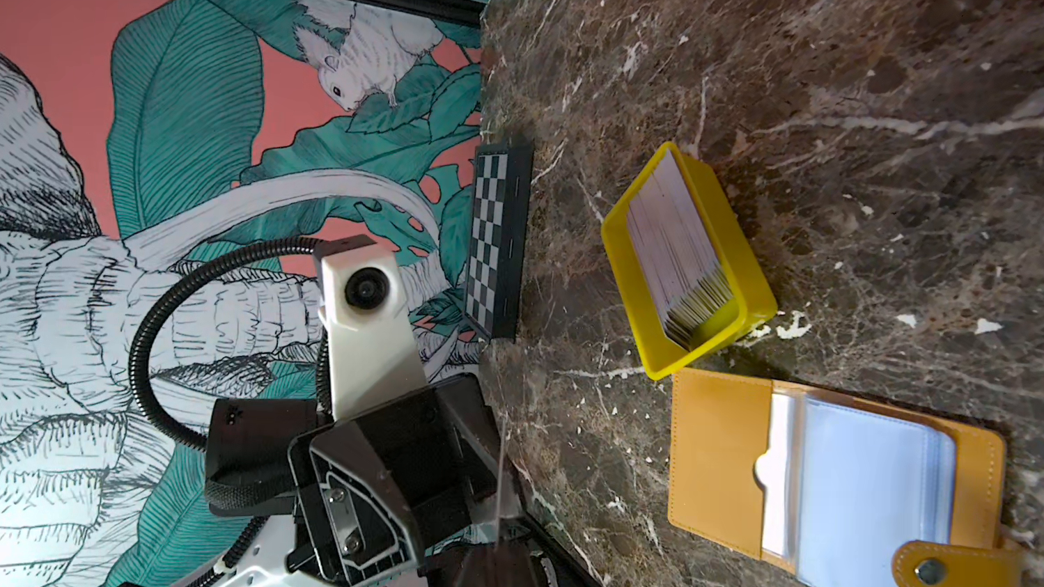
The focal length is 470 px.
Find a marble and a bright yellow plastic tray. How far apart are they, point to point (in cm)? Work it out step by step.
Marble: pixel (893, 39), depth: about 23.0 cm
Bright yellow plastic tray: pixel (749, 309), depth: about 26.4 cm
Offset across the image: about 13.6 cm
Depth offset = 26.4 - 23.0 = 3.4 cm
Distance = sqrt(offset across the image^2 + depth offset^2) = sqrt(13.6^2 + 3.4^2) = 14.0 cm
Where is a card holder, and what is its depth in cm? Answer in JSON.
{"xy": [726, 434], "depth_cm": 30.3}
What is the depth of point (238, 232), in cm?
70.3
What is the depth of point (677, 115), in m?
0.367
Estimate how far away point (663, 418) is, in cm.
38.2
